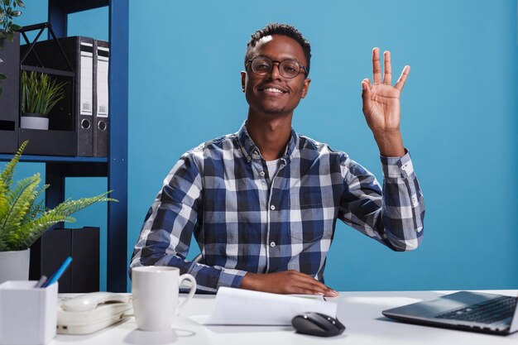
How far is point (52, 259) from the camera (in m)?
2.05
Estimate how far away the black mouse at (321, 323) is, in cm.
106.5
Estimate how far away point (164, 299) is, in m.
1.07
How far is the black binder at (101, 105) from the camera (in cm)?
218.9
